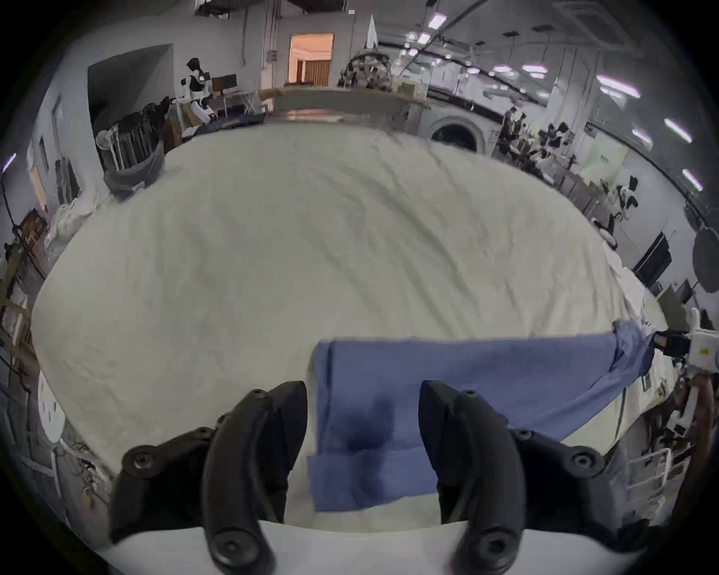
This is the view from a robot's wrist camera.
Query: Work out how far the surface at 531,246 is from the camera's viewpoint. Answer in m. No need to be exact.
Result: 0.34 meters
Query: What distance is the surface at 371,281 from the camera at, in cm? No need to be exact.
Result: 23 centimeters
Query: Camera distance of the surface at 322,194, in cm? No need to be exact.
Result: 31 centimeters
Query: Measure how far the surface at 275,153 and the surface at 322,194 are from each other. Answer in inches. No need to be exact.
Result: 9 inches
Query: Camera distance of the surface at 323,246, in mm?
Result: 246 millimeters
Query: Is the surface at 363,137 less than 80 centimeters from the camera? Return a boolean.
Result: true
